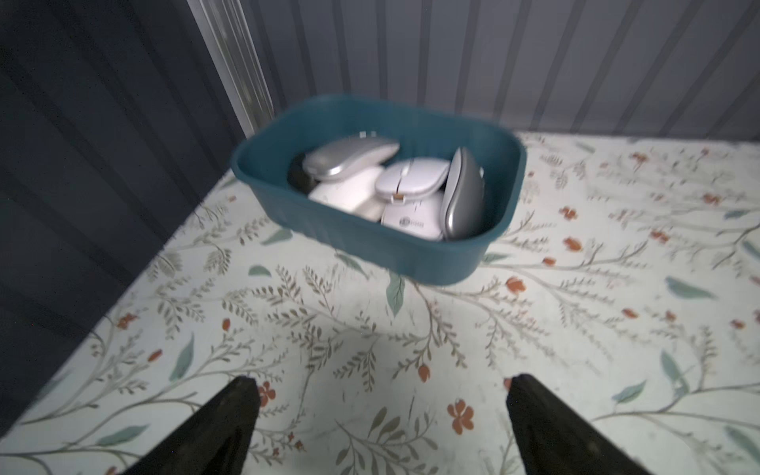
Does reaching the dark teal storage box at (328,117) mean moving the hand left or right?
left
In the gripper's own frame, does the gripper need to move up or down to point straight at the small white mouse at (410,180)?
up
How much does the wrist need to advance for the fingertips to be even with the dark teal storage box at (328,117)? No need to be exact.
28 cm
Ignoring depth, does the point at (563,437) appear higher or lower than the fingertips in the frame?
lower
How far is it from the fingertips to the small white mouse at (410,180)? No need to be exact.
16 cm
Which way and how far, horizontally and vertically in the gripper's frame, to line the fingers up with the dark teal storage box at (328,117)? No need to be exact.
left: 6 cm, up: 6 cm
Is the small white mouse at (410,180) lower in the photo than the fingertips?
no
